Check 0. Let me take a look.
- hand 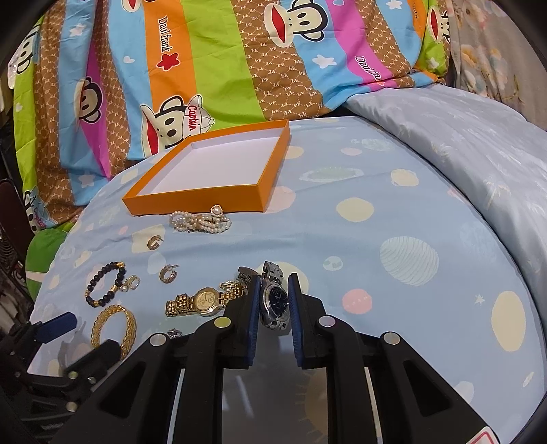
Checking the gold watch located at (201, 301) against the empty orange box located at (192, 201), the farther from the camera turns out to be the empty orange box.
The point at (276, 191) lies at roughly 0.229m from the camera.
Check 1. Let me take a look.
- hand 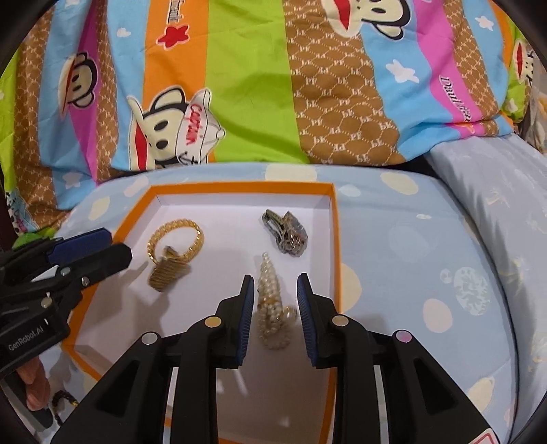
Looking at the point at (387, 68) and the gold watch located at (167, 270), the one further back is the point at (387, 68).
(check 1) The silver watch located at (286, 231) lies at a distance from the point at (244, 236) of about 0.041m.
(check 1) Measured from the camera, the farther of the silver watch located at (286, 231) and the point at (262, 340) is the silver watch located at (286, 231).
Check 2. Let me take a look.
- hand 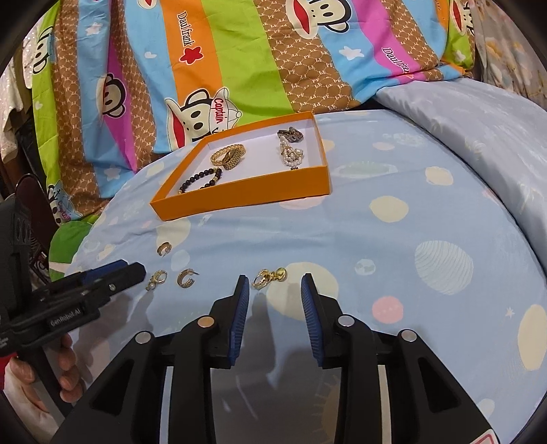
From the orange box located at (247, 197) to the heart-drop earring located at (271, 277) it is 0.092m.
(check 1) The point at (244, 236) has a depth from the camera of 0.190m.
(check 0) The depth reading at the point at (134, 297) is 0.159m.
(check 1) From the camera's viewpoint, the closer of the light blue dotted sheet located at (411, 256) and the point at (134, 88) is the light blue dotted sheet located at (411, 256).
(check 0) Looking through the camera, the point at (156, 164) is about 0.301m away.
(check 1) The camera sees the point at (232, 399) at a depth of 0.100m.
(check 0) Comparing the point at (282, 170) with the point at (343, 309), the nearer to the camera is the point at (343, 309).
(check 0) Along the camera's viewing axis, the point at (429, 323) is 0.100m out.
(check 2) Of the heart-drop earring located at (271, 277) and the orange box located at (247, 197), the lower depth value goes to the heart-drop earring.
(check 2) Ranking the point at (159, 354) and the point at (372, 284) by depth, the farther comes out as the point at (372, 284).
